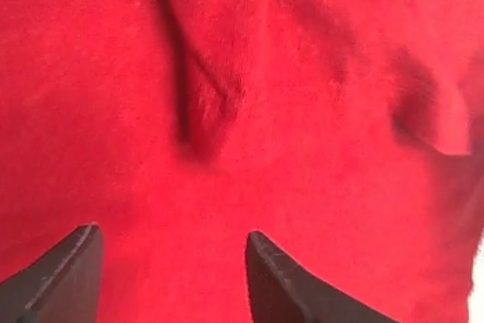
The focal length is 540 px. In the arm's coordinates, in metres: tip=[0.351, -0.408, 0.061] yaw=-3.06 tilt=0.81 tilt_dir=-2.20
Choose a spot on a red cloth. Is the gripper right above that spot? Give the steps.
Red cloth: pixel (182, 46)
Where the gripper would land: (108, 204)
Gap right in the image: about 0.025 m
Gap up in the image: about 0.050 m
Image right, in the arm's axes = (cos(yaw), sin(yaw)) = (cos(-3.06), sin(-3.06)) = (-0.997, -0.082)
Image up, in the arm's axes = (-sin(yaw), cos(yaw)) = (0.082, -0.997)
Move = gap right * image right + gap up * image up = 0.025 * (-0.997, -0.082) + 0.050 * (0.082, -0.997) = (-0.021, -0.052) m
Target = tip + move = (0.351, -0.408) + (-0.021, -0.052) = (0.330, -0.460) m
Distance to move = sqrt((-0.021)^2 + (-0.052)^2) = 0.056 m
Lined up (within 0.02 m)? 0.056 >= 0.02, so no
